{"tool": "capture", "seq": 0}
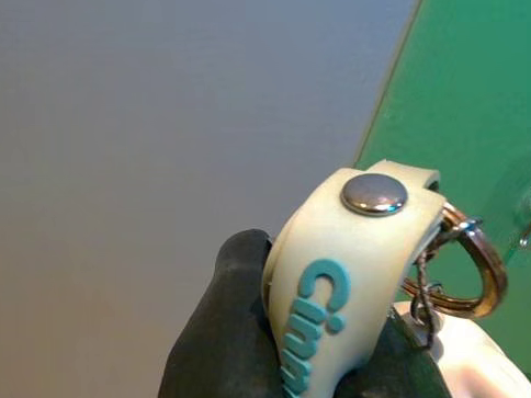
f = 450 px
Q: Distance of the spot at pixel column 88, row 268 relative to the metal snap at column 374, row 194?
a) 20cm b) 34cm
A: b
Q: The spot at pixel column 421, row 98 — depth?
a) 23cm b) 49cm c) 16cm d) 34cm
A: a
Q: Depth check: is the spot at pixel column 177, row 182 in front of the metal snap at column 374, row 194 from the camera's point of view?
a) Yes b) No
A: b
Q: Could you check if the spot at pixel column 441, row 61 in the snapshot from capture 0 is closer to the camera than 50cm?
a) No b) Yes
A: b
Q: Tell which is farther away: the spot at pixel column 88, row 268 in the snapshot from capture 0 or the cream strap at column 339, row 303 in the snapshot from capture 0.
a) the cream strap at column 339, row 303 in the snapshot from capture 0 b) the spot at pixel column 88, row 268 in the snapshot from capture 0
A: b
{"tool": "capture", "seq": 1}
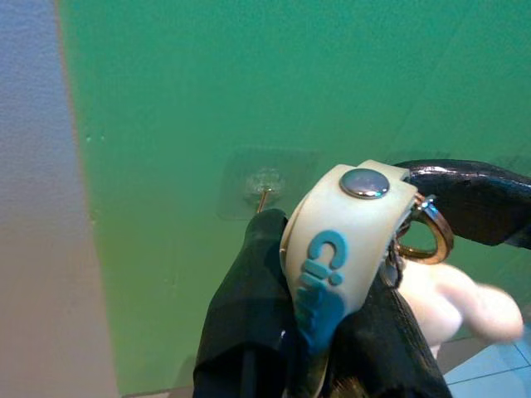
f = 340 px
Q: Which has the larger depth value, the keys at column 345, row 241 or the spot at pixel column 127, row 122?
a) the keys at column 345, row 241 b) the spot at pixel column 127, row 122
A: b
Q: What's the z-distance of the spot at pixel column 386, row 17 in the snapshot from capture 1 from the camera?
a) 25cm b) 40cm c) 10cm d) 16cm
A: d
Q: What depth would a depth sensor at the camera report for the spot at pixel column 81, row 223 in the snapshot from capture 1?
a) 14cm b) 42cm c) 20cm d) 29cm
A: c
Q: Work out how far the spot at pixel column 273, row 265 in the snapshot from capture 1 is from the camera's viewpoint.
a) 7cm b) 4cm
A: a
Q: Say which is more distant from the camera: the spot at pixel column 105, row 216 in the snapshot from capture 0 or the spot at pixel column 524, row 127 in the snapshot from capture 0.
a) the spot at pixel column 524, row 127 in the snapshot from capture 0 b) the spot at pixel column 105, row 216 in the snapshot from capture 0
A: b
